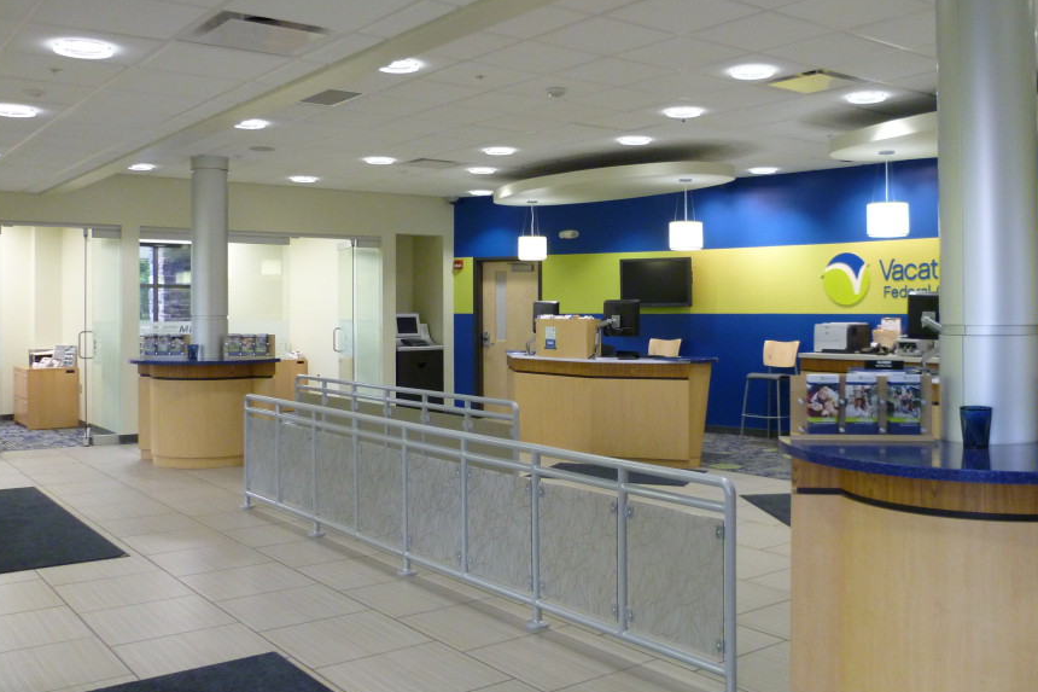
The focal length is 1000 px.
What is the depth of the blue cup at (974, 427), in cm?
366.0
